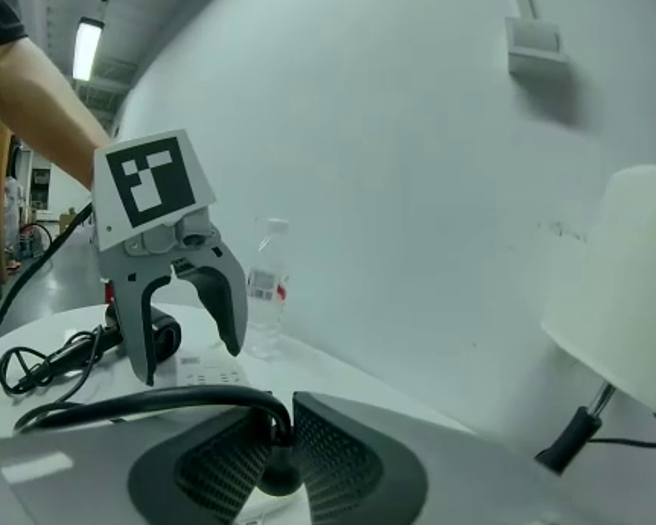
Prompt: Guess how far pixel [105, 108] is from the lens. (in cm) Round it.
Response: Its depth is about 234 cm.

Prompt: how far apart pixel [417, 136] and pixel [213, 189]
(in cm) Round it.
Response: Around 57 cm, point to point.

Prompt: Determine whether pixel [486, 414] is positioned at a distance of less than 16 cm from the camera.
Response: no

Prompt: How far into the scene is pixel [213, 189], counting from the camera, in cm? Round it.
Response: I'd say 64 cm.

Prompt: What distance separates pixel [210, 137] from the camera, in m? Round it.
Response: Maybe 0.66 m.

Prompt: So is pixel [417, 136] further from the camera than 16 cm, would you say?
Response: yes

